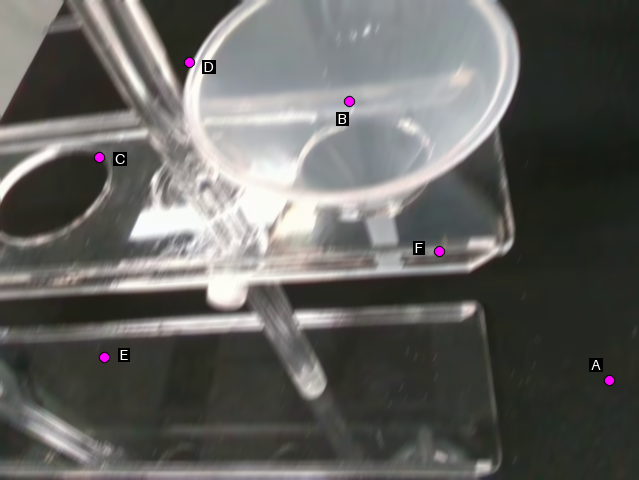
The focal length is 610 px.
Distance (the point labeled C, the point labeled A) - 11in
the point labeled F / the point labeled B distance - 3in
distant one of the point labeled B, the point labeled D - The point labeled D
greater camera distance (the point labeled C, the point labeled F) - The point labeled C
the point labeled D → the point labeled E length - 12in
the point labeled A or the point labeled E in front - The point labeled A
